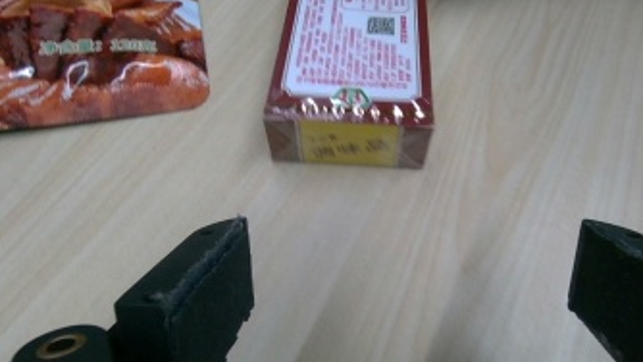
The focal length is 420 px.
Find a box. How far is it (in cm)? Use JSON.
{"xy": [349, 104], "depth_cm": 14.6}
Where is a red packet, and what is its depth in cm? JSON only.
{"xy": [87, 51], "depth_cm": 17.3}
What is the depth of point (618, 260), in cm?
7.9
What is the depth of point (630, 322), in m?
0.077
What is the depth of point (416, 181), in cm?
16.1
